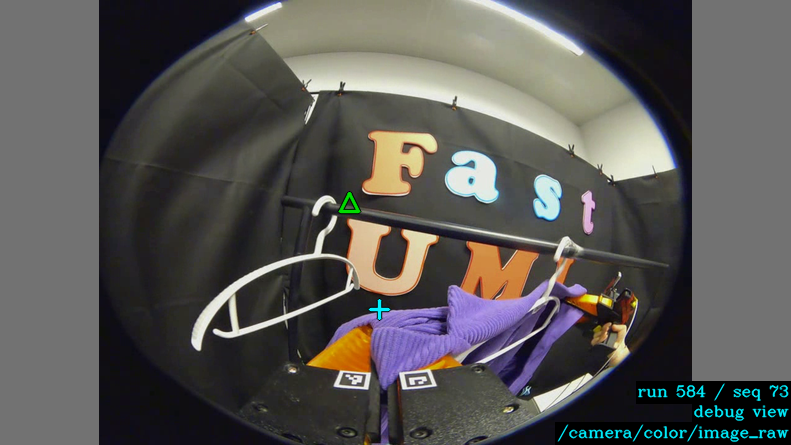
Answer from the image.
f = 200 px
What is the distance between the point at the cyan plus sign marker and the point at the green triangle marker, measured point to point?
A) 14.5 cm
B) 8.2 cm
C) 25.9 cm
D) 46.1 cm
D
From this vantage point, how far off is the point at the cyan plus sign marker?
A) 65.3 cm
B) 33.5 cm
A
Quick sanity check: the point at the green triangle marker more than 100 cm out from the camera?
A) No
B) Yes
A
